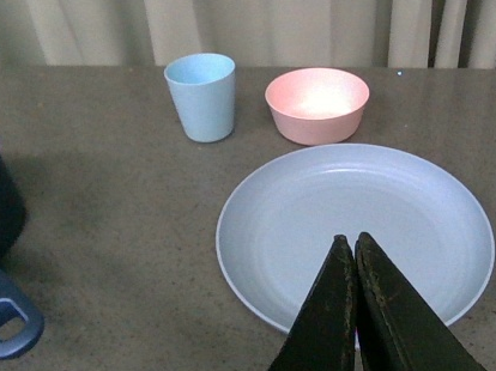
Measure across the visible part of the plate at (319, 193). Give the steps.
Actual size ≈ 22.3 cm
Opposite edges: (216, 242), (490, 230)
Apparent size = √((490 − 216)² + (242 − 230)²) = 274 px
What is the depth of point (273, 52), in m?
0.721
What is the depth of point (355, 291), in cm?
8.1
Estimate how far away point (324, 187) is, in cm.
46.7
